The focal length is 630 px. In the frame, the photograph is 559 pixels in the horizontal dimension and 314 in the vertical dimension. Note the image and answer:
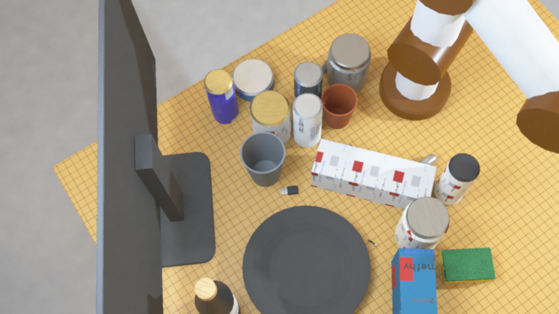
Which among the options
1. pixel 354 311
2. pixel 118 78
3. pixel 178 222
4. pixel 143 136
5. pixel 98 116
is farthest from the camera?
pixel 178 222

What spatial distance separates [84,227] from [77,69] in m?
0.602

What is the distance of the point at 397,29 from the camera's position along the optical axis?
52.33 inches

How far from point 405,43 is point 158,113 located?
1.689 feet

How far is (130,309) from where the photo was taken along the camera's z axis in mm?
817

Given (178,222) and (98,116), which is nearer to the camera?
(98,116)

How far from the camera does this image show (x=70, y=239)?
6.704ft

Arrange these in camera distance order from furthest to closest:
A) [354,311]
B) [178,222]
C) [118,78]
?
1. [178,222]
2. [354,311]
3. [118,78]

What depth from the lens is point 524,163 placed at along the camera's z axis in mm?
1206

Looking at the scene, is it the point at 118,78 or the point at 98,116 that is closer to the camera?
the point at 98,116

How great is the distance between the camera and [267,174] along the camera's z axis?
3.664ft

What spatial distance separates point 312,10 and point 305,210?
134.8 cm

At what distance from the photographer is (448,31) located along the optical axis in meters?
1.007

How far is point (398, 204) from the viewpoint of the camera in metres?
1.158

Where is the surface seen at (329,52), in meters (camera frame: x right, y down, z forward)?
(0.096, -0.201, 1.206)

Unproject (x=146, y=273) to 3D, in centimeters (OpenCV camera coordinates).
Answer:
(-19.6, 17.1, 93.1)

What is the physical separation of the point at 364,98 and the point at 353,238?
0.297m

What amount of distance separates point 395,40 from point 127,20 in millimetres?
445

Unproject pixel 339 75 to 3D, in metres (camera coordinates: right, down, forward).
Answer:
(0.114, -0.156, 1.207)

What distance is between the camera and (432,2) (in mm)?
926

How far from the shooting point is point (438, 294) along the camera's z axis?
3.667ft

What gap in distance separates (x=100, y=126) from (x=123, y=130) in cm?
10.3
